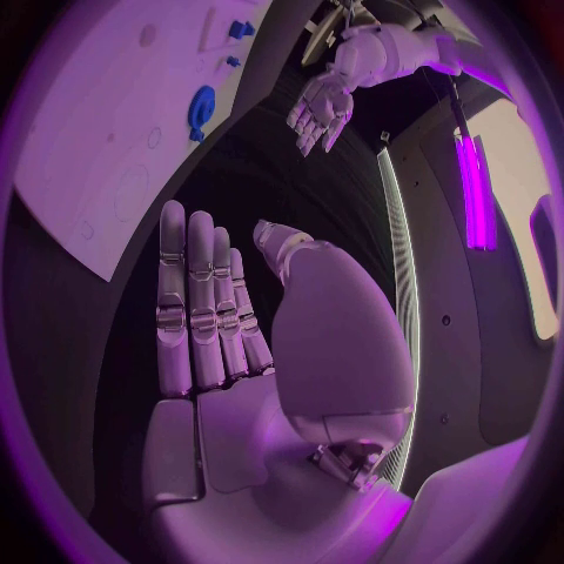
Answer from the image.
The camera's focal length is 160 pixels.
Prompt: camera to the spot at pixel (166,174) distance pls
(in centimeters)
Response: About 20.6cm.

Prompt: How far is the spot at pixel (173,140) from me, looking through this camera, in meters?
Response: Estimated at 0.174m.

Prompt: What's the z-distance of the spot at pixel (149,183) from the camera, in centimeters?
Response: It's about 17.4cm away.

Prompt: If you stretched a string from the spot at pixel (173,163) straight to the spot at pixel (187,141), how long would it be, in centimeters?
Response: It comes to 4.2cm.

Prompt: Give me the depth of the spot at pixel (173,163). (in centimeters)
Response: Approximately 20.9cm.

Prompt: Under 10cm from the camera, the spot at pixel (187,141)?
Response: no

